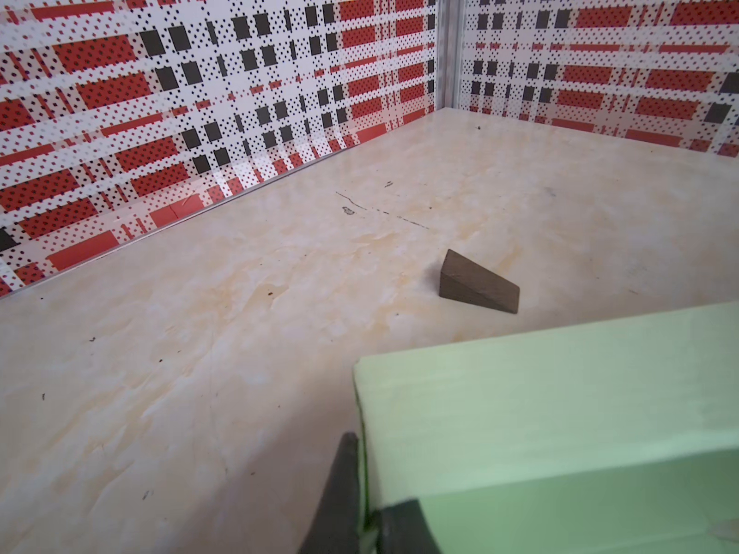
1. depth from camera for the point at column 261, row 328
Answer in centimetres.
~25.3 centimetres
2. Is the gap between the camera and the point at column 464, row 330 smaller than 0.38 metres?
yes
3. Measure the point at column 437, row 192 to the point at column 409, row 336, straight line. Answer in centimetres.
~21.3 centimetres
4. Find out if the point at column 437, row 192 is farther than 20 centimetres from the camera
yes
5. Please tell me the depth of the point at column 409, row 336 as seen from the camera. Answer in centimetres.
~23.3 centimetres
